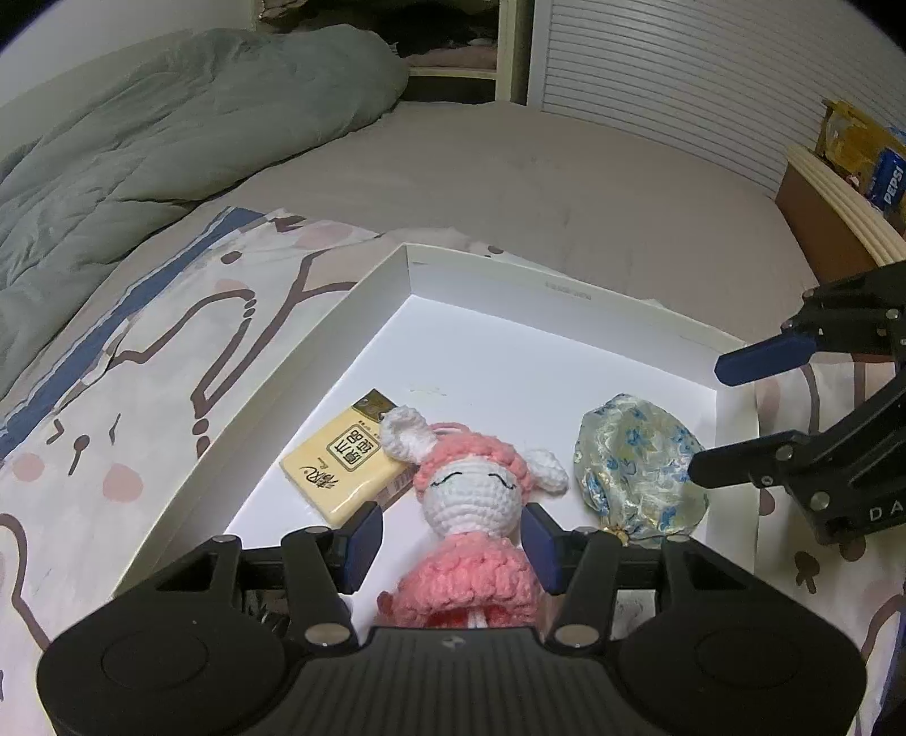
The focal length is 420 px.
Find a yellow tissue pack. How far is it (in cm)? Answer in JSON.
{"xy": [341, 466], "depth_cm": 21.6}
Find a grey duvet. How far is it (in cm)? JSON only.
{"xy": [231, 103], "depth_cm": 58.6}
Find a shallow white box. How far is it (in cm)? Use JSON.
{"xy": [508, 351], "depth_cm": 30.6}
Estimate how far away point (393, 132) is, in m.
0.70
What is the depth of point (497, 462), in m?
0.19
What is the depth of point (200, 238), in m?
0.45
